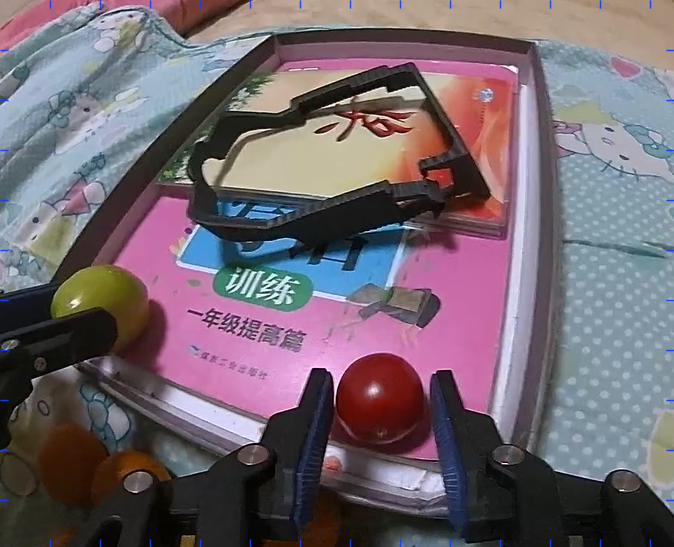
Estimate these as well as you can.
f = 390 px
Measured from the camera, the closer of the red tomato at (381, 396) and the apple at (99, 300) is the red tomato.
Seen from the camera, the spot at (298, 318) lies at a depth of one hundred sixty-one millimetres.
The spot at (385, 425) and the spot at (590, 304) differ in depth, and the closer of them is the spot at (385, 425).
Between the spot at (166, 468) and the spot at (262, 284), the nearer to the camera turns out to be the spot at (166, 468).
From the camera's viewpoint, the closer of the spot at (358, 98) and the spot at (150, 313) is the spot at (150, 313).
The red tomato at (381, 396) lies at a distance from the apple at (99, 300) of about one hundred twenty-four millimetres.
